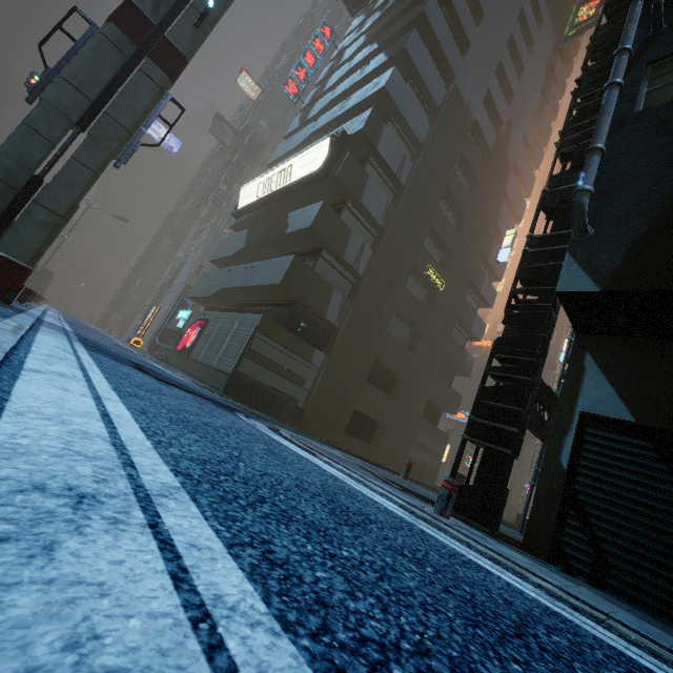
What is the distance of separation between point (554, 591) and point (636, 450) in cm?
334

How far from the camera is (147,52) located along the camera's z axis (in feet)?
36.8

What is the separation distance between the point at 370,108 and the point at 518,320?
1475 cm

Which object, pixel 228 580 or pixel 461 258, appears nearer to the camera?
pixel 228 580

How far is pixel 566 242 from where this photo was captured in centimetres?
750

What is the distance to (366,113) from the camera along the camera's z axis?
1698cm

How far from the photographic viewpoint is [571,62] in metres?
33.2

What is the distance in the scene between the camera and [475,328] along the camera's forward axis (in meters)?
25.1

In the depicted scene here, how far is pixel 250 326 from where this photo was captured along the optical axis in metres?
13.9

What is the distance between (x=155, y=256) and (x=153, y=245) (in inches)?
96.8

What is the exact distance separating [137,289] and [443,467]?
154 ft

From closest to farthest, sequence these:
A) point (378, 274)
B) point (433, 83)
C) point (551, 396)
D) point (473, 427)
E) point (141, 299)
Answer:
point (473, 427)
point (551, 396)
point (378, 274)
point (433, 83)
point (141, 299)

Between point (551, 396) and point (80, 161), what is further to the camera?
point (80, 161)

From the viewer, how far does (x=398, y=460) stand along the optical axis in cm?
2030

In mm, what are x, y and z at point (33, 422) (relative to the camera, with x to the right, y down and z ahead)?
(-1439, 406, 1596)

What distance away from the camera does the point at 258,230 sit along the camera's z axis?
770 inches

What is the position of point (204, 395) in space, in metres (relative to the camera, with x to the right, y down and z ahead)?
(-3.21, 1.45, 8.20)

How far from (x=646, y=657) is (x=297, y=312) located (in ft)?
45.7

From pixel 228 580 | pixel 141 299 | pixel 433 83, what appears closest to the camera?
pixel 228 580

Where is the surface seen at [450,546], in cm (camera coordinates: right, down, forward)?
(109, 200, 321)

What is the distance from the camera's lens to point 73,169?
10.3 meters

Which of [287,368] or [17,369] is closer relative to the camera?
[17,369]

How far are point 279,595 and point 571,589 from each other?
13.7ft
